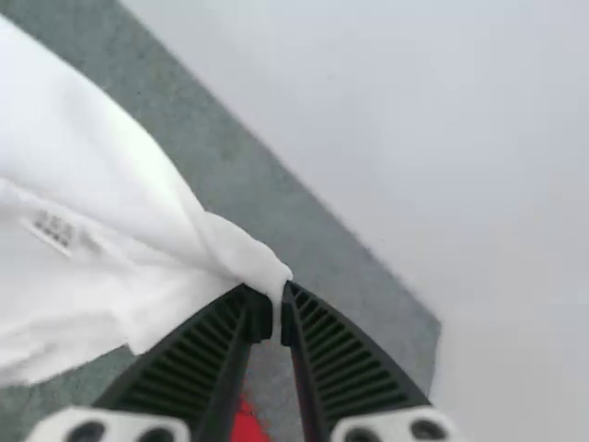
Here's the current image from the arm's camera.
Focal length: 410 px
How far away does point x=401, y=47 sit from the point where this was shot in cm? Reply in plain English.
Estimated at 37.8 cm.
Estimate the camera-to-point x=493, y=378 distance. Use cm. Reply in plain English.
That's 54.9 cm.
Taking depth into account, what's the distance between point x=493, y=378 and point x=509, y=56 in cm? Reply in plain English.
I get 40.5 cm.
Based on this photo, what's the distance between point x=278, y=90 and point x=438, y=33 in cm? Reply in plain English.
Close to 17.3 cm.
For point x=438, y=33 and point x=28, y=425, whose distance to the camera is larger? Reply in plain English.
Point x=438, y=33 lies farther out.
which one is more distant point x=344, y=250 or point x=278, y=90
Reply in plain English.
I think point x=344, y=250.
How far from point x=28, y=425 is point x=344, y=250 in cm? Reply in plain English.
About 37.4 cm, straight-line.
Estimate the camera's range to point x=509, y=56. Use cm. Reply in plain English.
I'd say 35.2 cm.
